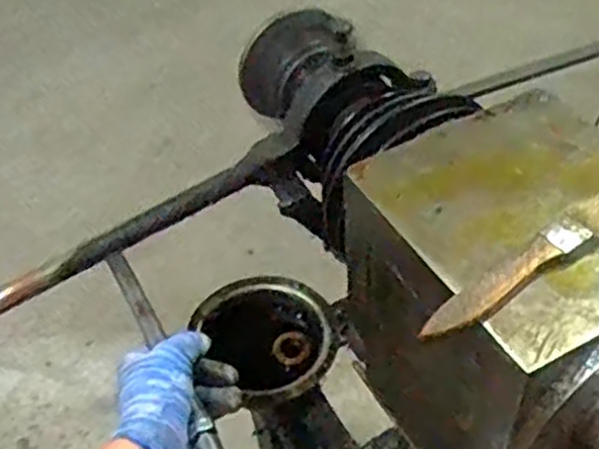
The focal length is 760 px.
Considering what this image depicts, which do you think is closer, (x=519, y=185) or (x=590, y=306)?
(x=590, y=306)

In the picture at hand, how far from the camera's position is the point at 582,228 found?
404 millimetres

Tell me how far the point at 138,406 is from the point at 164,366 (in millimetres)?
33

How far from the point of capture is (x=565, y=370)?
1.225ft

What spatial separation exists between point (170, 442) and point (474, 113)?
29.9cm

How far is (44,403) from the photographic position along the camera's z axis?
1608 millimetres

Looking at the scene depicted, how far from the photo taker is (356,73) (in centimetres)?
58.5

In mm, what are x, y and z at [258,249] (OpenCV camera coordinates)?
(-100, 61, 1863)

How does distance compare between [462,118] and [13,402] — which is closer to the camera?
[462,118]

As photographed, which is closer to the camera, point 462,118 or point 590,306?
point 590,306

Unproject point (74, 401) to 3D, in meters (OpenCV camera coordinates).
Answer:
(-0.482, 0.380, 1.631)

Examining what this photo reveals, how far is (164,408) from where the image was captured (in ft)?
1.675

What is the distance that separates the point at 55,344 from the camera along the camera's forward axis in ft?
5.306

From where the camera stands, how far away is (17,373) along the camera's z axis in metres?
1.581

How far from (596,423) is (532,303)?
0.249ft

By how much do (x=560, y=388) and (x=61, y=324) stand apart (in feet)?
4.569

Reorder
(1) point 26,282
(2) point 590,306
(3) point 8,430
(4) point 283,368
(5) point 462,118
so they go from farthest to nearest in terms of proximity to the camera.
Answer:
(3) point 8,430 → (4) point 283,368 → (1) point 26,282 → (5) point 462,118 → (2) point 590,306

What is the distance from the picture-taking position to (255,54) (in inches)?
26.20

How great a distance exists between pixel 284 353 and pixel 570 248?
362 millimetres

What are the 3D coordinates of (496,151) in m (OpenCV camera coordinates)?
(0.122, -0.045, 0.468)

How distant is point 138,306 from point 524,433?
0.335 m

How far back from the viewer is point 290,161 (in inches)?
23.24

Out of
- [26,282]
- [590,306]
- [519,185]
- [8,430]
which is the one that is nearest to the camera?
[590,306]
